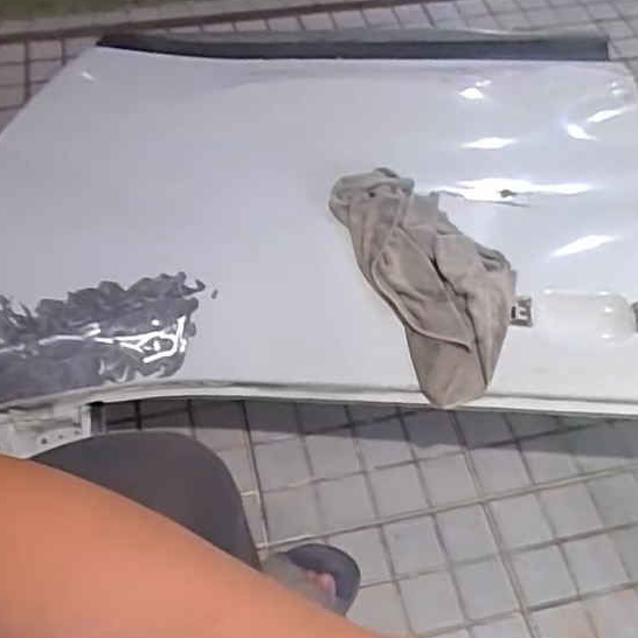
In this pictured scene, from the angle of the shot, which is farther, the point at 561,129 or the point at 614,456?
the point at 561,129

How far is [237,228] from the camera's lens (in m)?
1.234

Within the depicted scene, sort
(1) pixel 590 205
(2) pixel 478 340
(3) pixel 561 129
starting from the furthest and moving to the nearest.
(3) pixel 561 129
(1) pixel 590 205
(2) pixel 478 340

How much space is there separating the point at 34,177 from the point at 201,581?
1286 millimetres

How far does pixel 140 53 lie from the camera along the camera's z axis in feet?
4.972

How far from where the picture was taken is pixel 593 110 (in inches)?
52.35

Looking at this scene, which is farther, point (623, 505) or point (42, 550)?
point (623, 505)

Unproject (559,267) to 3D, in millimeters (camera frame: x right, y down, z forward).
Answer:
(386, -84, 1187)

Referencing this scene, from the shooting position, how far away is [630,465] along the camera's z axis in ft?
3.583

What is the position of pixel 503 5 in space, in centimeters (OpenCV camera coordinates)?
(47.4, -80.7, 190.6)

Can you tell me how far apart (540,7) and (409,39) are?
548mm

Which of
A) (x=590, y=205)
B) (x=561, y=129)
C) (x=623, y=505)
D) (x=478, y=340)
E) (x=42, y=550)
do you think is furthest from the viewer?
(x=561, y=129)

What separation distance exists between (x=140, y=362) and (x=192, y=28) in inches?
39.85

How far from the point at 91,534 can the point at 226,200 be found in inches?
37.23

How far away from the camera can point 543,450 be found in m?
1.103

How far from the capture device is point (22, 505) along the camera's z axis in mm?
336

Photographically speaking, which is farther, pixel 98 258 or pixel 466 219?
pixel 98 258

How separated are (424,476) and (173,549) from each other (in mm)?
780

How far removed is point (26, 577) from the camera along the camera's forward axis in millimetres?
333

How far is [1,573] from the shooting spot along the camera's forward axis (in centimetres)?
33.2

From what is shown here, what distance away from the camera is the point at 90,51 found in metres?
1.556

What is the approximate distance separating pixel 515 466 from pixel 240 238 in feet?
1.864

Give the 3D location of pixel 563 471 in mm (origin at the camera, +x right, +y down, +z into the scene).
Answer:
(361, 225, 1084)
